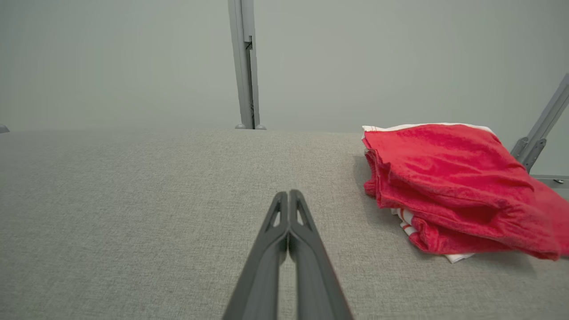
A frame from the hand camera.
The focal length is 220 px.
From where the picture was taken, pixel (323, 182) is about 27.1 cm away.
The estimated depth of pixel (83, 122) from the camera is 77.7 cm.
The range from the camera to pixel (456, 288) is 16.4 cm.
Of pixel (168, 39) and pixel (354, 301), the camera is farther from pixel (168, 39).
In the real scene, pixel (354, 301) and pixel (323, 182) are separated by 13.6 cm, point to point.
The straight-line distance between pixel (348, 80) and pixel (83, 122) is 92.3 cm.
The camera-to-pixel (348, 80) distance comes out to 66.2 cm.
